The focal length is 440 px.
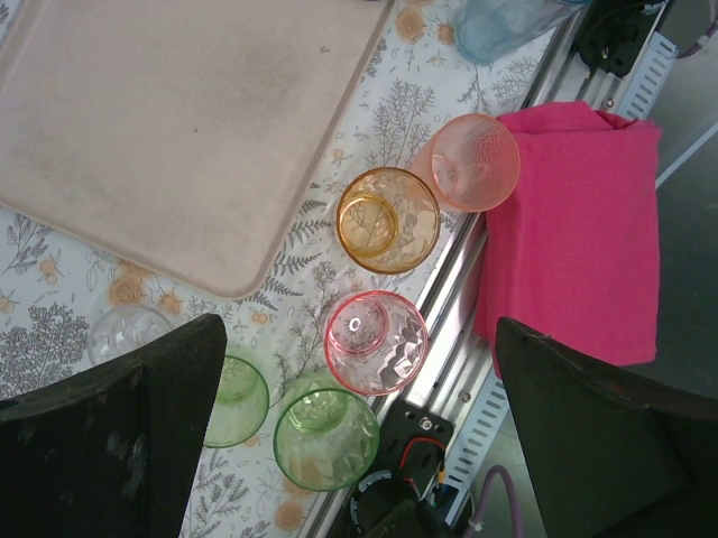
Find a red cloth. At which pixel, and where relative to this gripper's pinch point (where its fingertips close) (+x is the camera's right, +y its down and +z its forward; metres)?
(573,224), offset (0.207, -0.062, 0.266)

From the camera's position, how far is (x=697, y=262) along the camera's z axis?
0.50m

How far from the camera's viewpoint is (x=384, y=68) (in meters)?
0.43

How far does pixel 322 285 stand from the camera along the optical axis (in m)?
0.42

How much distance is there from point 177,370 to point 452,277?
1.213ft

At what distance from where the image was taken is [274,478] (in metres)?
0.43

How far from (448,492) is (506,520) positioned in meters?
0.07

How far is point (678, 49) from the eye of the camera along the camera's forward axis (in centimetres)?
48.6

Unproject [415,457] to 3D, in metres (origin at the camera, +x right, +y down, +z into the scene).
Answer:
(0.062, 0.190, 0.442)

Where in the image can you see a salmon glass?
(473,163)

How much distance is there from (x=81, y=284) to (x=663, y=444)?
430mm

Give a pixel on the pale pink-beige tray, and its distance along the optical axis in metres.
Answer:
(190, 123), 0.391 metres

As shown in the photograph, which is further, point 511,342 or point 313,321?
point 313,321

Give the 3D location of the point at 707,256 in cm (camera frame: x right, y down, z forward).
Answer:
(41.0, -1.6, 50.5)

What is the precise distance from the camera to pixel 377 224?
0.43 meters

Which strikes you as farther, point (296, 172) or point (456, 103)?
point (456, 103)

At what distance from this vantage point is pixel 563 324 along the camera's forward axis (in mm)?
423

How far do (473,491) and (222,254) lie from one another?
36.0cm

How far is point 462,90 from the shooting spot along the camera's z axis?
44.1 cm

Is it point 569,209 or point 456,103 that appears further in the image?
point 456,103
